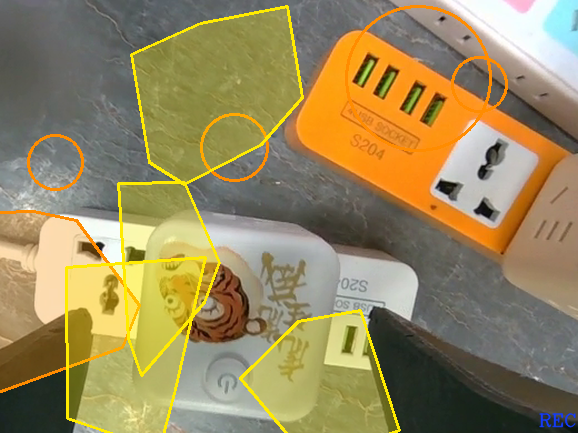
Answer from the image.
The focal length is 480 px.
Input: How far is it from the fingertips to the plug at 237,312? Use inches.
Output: 0.6 in
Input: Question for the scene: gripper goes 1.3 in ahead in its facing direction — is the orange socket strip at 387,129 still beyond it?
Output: Yes
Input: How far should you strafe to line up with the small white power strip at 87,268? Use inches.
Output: Left: 2.3 in
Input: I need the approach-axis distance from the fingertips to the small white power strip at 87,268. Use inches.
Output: 1.6 in
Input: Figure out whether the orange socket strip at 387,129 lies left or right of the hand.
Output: Right
